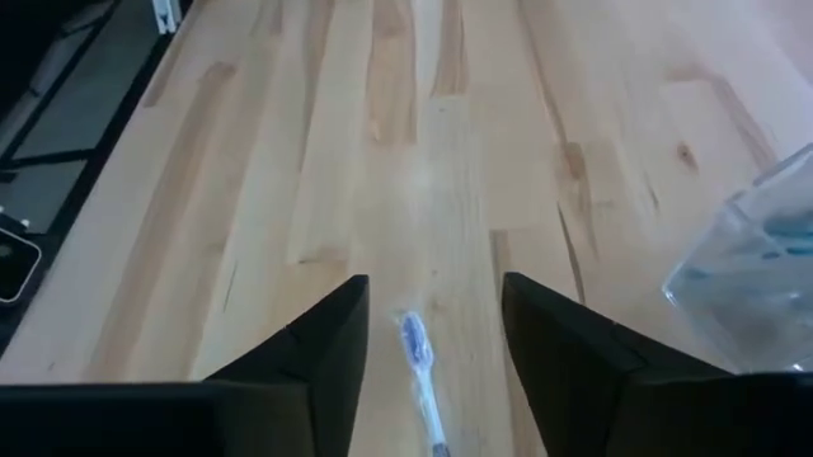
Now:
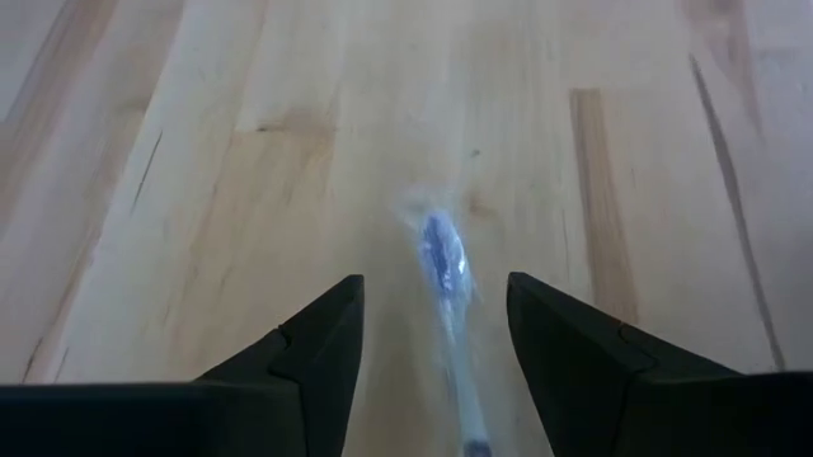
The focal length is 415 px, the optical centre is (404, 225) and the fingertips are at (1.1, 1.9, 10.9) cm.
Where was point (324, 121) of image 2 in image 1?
[342, 255]
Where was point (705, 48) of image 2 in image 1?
[566, 202]
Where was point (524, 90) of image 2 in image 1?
[462, 231]
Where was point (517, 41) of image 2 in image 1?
[458, 197]
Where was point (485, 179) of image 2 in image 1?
[440, 289]
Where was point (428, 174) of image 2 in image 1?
[405, 288]
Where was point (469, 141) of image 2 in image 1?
[430, 265]
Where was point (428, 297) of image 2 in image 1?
[407, 365]
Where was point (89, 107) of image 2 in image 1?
[185, 248]
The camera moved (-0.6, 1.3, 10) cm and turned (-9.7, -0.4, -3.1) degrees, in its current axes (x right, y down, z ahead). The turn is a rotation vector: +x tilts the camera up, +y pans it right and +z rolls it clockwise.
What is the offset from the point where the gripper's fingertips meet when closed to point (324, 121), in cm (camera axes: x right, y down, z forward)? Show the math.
Match in image 1: (342, 255)
Lens distortion: small
With the camera's turn undone = (342, 255) rotated by (9.7, 0.4, 3.1) degrees = (345, 181)
Shift in y = 181 - 121 = 60 px
Pixels from centre = 181 - 225 = -44 px
Depth = (focal length * move down - pixels from centre * move ahead) / shift = (415 * 1.3 - (-44) * 10) / 60 = (539.5 - (-440)) / 60 = 979.5 / 60 = 16.3 cm
Right of the camera = (x - centre x) * depth / focal length = (324 - 404) * 16.3 / 415 = -3.1 cm
Down from the camera = (y - centre y) * depth / focal length = (121 - 225) * 16.3 / 415 = -4.1 cm
From the fingertips = (right, down, depth) - fingertips = (-3.1, -4.1, 16.3) - (1.1, 1.9, 10.9) = (-4.2, -6.0, 5.4) cm
If I closed now, would that point be between the fingertips? no
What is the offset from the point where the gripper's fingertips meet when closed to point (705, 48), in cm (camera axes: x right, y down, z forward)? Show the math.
Match in image 1: (566, 202)
Lens distortion: small
With the camera's turn undone = (566, 202) rotated by (9.7, 0.4, 3.1) degrees = (576, 139)
Shift in x = 576 - 705 = -129 px
Pixels from centre = 576 - 404 = 172 px
Depth = (focal length * move right - pixels from centre * move ahead) / shift = (415 * (-0.6) - 172 * 10) / (-129) = (-249 - 1720) / (-129) = -1969 / (-129) = 15.3 cm
Right of the camera ~ 11.3 cm
Down from the camera ~ -6.6 cm
From the fingertips = (right, down, depth) - fingertips = (11.3, -6.6, 15.3) - (1.1, 1.9, 10.9) = (10.2, -8.5, 4.4) cm
If I closed now, would that point be between the fingertips? no
